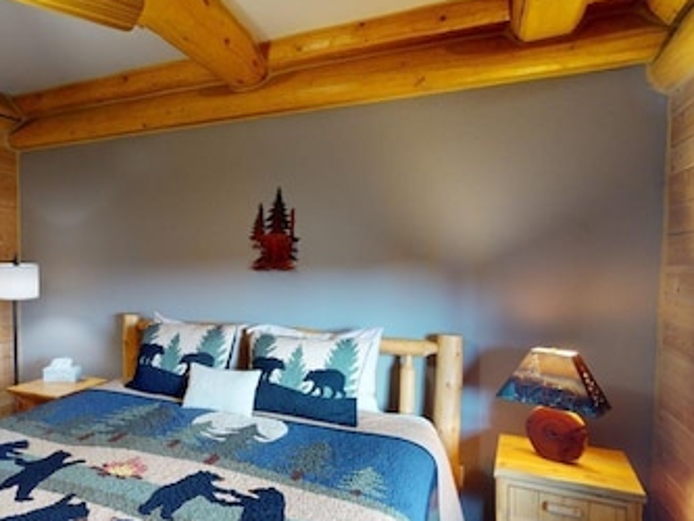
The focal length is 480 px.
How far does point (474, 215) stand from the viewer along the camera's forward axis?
2549 millimetres

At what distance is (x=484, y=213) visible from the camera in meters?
2.54

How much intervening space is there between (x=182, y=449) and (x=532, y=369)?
1.42 meters

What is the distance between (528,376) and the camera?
6.98 ft

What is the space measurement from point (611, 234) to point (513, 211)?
0.39 metres

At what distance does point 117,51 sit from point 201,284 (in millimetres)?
1400

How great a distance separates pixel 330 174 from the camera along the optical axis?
271 centimetres

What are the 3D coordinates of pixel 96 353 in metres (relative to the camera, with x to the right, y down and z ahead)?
(-1.76, 0.65, 3.04)

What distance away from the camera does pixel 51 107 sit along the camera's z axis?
295cm

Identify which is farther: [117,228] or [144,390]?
[117,228]

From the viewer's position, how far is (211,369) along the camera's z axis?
7.46 ft

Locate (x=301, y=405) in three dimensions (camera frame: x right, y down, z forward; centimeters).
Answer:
(-23, 66, 219)

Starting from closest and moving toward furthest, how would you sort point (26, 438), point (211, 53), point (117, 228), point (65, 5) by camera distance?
point (65, 5) → point (26, 438) → point (211, 53) → point (117, 228)

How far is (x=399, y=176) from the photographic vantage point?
8.64 ft

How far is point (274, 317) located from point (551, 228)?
1.42 metres

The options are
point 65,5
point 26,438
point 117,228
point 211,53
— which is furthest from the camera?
point 117,228

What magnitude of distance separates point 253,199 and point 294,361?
1.04 metres

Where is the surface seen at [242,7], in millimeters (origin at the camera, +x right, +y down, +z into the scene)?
(-498, -1148, 2191)

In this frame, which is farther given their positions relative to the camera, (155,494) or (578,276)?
(578,276)

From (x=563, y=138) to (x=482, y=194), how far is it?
1.29 feet

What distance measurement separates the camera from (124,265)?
9.84 feet

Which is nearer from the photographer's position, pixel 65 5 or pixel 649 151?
pixel 65 5

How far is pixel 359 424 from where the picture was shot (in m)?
2.21
